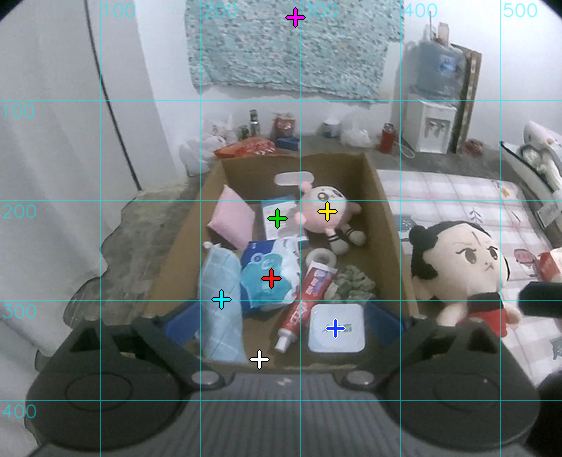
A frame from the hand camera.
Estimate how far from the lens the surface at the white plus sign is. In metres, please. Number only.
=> 0.314
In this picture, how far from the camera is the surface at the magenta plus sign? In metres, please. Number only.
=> 1.149
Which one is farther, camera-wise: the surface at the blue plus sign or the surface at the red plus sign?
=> surface at the red plus sign
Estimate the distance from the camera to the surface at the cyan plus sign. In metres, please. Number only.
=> 0.322
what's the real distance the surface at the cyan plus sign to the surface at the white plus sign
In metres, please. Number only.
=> 0.093
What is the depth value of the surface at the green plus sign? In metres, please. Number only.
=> 0.474
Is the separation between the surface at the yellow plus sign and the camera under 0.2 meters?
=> no
